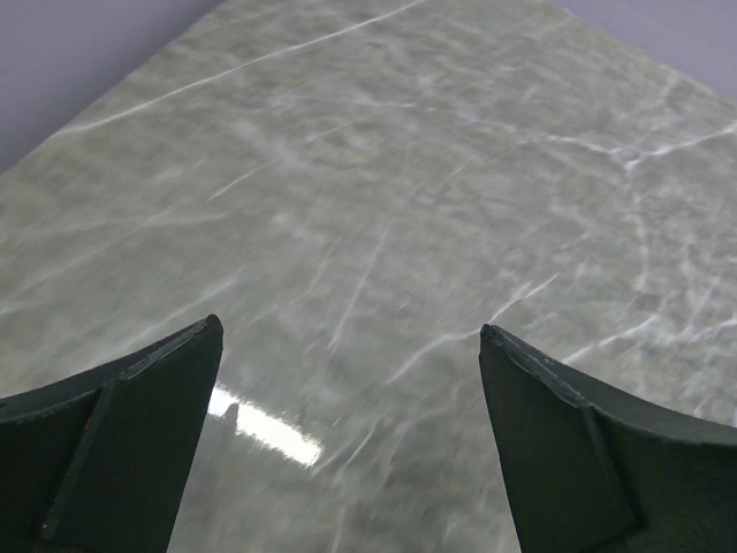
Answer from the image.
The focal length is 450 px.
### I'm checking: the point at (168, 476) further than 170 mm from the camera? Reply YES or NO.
NO.

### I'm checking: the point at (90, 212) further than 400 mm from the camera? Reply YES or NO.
NO.

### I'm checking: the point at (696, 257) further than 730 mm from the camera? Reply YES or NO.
NO.

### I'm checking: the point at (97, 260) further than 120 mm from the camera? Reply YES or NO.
YES.

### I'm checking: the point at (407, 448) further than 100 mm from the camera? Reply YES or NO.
YES.

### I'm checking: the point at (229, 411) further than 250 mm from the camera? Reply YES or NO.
NO.

